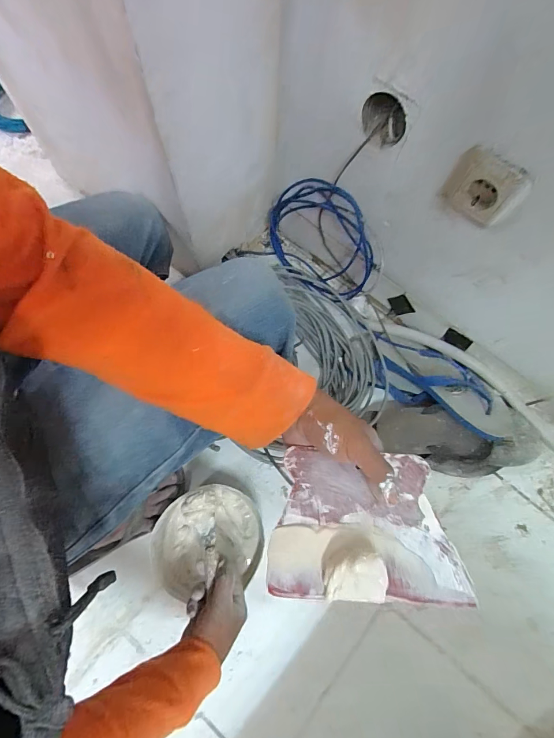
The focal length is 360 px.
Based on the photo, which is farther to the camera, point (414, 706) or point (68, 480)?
point (414, 706)

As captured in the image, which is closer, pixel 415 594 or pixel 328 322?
pixel 415 594

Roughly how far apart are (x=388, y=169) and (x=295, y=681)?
76.8cm

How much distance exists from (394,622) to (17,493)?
0.625m

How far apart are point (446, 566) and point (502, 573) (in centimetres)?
44.3

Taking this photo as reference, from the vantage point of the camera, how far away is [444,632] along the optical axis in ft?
1.905

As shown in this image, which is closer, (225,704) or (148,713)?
(148,713)

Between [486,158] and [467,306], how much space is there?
26.0 centimetres

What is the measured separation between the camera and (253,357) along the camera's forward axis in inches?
12.16

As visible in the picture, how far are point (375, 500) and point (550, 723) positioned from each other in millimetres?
602

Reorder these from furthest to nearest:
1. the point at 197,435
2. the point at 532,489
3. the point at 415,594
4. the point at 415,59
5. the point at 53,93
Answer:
the point at 532,489
the point at 53,93
the point at 415,59
the point at 197,435
the point at 415,594

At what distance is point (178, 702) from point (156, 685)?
0.097 ft

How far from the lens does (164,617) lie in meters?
0.588

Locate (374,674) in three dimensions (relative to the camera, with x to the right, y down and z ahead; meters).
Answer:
(0.155, 0.488, 0.579)

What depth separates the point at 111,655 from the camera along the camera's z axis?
0.560 meters

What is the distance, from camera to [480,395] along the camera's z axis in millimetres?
639

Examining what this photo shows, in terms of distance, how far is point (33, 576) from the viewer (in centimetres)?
20.5

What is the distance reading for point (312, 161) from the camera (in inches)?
22.92

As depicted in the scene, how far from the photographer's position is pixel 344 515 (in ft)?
1.036

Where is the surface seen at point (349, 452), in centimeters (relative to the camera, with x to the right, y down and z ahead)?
(6.4, 7.5, 32.3)

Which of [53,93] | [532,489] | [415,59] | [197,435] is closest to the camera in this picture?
[197,435]

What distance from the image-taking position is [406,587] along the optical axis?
0.291 m

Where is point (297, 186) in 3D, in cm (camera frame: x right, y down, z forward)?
(3.5, -31.6, 62.9)
